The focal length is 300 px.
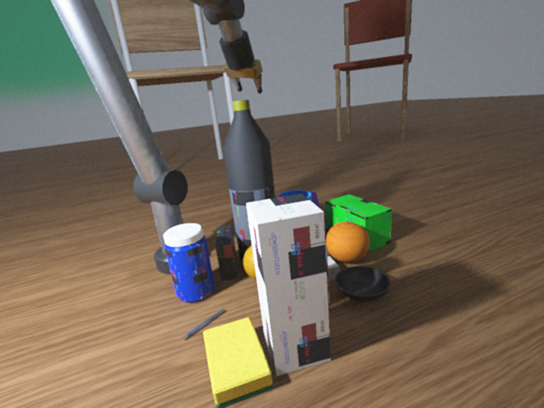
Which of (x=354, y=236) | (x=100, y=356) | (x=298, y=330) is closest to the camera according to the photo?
(x=298, y=330)

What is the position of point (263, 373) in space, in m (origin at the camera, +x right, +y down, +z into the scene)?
(-0.010, 0.187, 0.336)

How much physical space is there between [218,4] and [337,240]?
55.6 cm

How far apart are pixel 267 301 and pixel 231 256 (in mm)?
236

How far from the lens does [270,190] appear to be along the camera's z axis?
1.878 feet

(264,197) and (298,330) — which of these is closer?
(298,330)

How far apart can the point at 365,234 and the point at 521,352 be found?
0.263 meters

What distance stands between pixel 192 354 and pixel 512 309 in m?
0.444

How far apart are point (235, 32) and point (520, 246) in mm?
751

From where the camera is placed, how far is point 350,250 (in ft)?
1.779

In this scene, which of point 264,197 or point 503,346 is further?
point 264,197

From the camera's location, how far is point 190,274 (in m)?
0.489

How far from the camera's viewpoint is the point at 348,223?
1.879ft

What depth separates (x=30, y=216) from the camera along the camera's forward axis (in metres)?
1.082

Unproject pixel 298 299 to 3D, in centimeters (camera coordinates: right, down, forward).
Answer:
(2.9, 10.5, 33.4)

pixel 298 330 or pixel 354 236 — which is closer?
pixel 298 330

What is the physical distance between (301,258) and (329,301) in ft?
0.640

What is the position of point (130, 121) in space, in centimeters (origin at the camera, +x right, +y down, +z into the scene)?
(-23.0, -13.5, 49.5)

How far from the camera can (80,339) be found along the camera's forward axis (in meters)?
0.455

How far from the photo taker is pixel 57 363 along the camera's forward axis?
415mm

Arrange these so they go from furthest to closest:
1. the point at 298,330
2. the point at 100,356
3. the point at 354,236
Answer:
the point at 354,236, the point at 100,356, the point at 298,330

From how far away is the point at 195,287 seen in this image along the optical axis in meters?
0.498

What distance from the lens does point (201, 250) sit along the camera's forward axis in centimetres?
49.1
